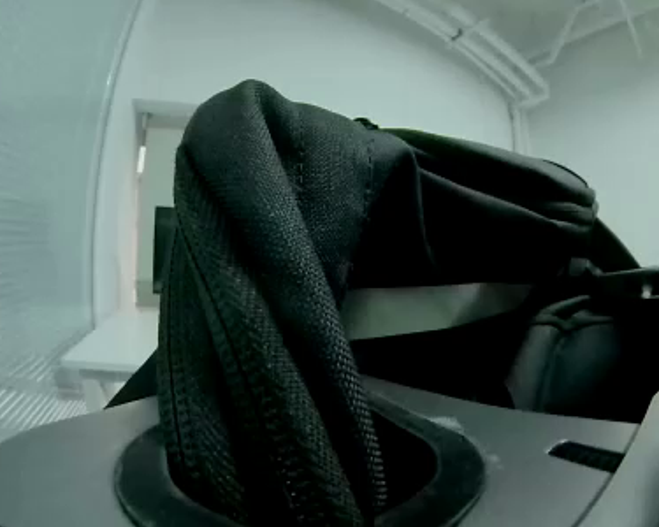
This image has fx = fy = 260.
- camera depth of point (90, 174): 72 centimetres
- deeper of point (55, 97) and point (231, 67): point (231, 67)
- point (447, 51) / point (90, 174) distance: 268 centimetres
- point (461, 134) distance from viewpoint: 201 centimetres
